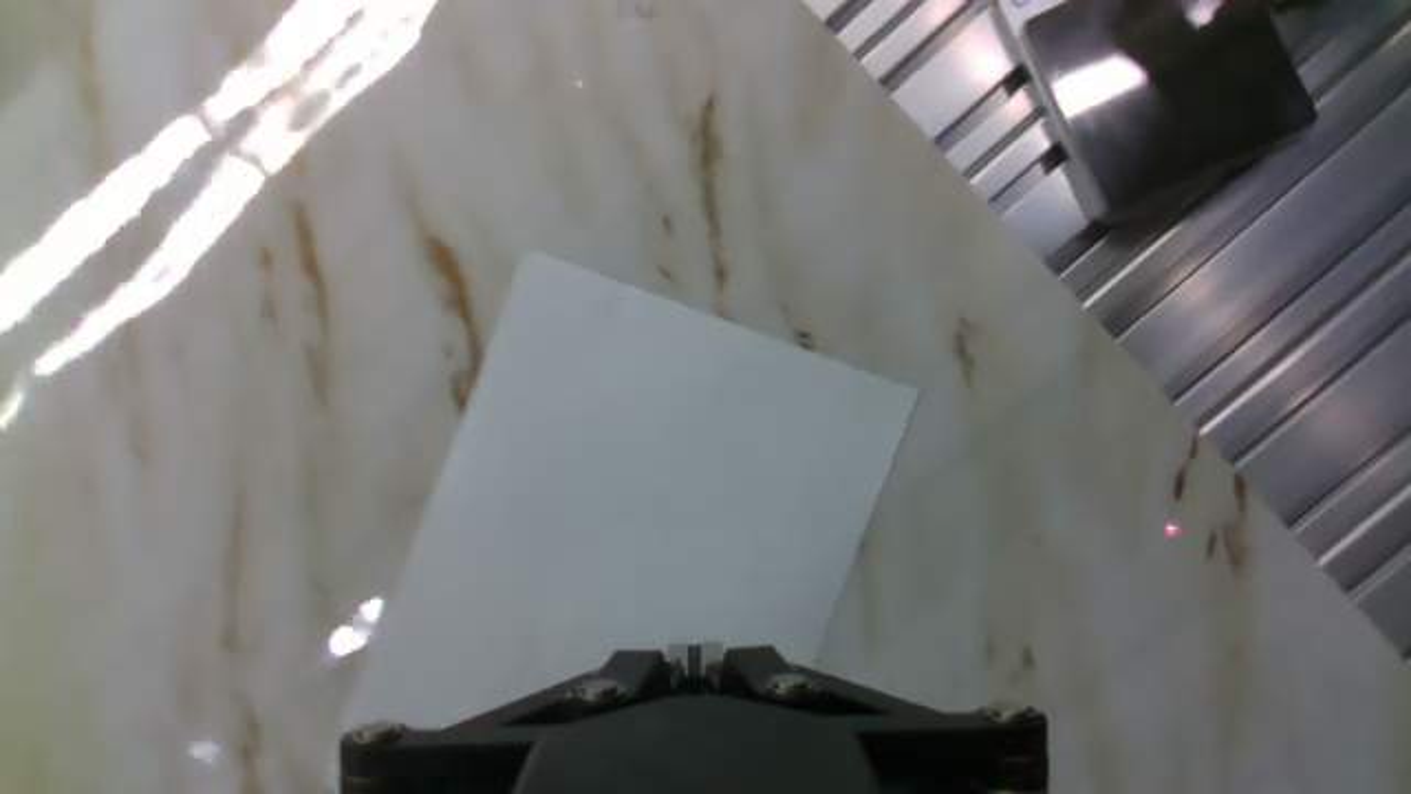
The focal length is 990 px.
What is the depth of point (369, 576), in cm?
50.9
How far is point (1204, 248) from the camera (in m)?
0.466
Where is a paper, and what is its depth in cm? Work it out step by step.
Position in the image: (664, 475)
Edges: (440, 483), (822, 633)
Apparent span = √((822 − 440)² + (633 − 483)²) = 410 px
Real span ≈ 20.4 cm
Depth = focal length × real span ÷ apparent span = 990 × 20.4 ÷ 410 = 49.3 cm
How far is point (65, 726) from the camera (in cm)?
53.0
